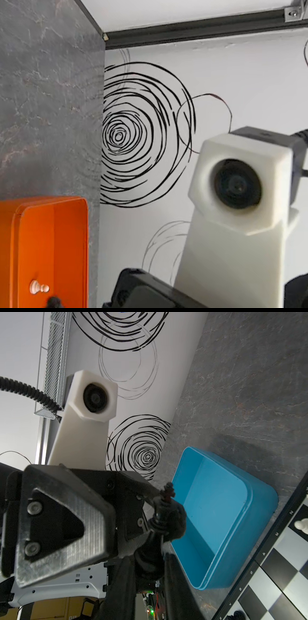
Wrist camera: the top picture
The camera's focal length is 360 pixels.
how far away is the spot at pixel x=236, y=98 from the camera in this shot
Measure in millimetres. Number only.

777

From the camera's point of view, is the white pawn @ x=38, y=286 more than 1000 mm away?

No.

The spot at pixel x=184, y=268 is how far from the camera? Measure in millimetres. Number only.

179

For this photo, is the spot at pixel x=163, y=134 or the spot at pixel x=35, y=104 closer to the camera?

spot at pixel x=35, y=104

